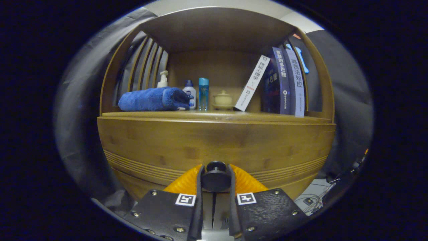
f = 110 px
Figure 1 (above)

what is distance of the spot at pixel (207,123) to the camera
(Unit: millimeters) 131
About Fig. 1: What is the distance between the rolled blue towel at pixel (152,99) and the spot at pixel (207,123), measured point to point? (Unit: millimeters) 149
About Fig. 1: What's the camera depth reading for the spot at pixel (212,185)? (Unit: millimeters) 111
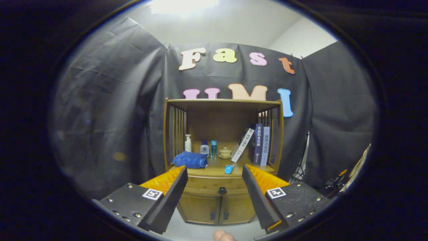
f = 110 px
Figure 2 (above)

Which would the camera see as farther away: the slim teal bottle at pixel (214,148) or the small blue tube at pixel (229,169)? slim teal bottle
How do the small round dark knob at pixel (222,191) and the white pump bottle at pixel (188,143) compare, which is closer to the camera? small round dark knob
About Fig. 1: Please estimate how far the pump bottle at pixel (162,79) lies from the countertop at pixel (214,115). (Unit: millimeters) 384
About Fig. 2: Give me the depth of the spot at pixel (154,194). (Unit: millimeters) 63
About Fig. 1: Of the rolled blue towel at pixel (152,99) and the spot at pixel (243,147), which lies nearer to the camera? spot at pixel (243,147)
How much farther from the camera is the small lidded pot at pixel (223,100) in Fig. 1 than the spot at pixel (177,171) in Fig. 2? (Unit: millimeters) 262
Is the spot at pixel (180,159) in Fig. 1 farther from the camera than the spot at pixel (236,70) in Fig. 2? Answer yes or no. No.
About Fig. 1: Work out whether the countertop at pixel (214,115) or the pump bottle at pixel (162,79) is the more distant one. pump bottle
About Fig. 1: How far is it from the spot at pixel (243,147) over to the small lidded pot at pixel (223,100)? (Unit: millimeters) 289
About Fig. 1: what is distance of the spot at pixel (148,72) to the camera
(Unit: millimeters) 330
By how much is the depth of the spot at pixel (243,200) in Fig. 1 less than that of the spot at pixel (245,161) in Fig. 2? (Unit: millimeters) 576
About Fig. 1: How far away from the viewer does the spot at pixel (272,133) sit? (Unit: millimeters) 134
